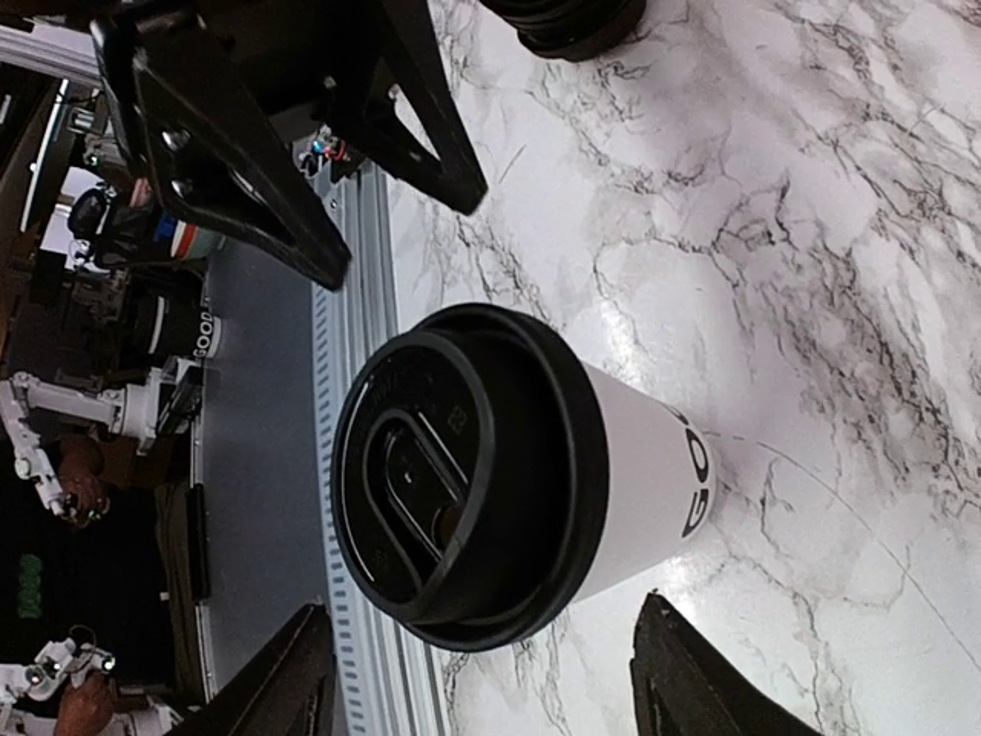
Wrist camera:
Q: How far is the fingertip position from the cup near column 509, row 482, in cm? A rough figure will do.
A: 3 centimeters in a straight line.
